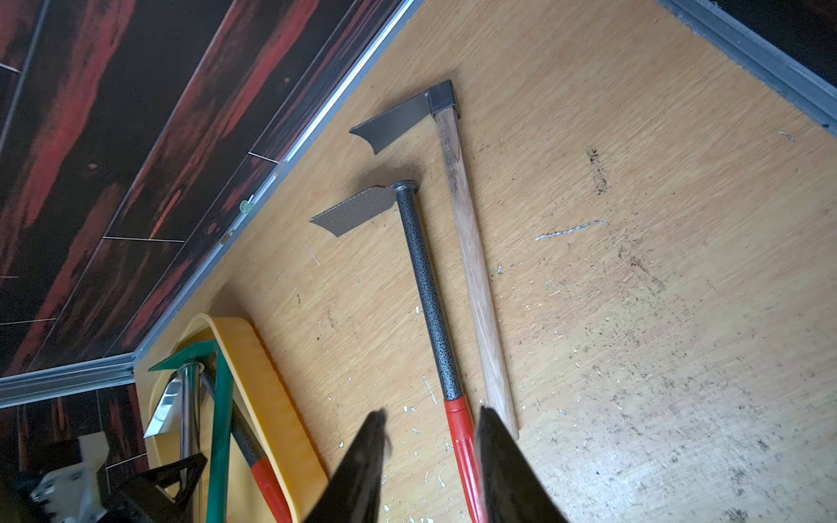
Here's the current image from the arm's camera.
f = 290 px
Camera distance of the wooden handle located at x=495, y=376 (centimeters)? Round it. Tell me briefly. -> About 29 centimetres from the camera.
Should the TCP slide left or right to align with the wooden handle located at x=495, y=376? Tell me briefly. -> Right, judging by the image.
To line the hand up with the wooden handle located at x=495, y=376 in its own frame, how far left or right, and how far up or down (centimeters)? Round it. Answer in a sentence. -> Go 7 centimetres to the right and 14 centimetres down.
